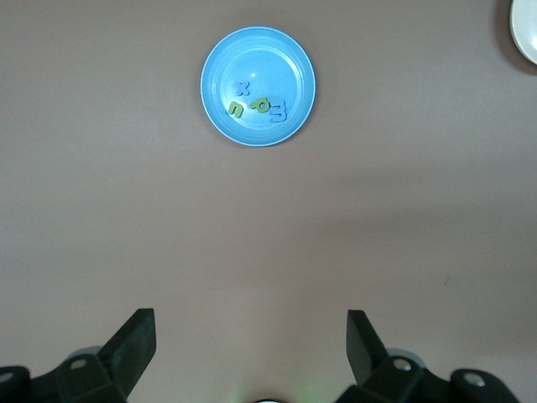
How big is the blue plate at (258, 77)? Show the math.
Actual size ~ 19.8 cm
Edges: (258, 27), (258, 145)
Size in the image = 145 - 27 = 118 px
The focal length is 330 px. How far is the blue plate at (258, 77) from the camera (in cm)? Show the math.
Distance from the camera = focal length * actual size / size in the image = 330 * 19.8 / 118 = 55.4 cm
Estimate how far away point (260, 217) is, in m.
0.63
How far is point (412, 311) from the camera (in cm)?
65.9
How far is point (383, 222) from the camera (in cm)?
62.7
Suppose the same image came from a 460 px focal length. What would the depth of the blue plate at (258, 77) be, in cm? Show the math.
Distance from the camera = focal length * actual size / size in the image = 460 * 19.8 / 118 = 77.2 cm
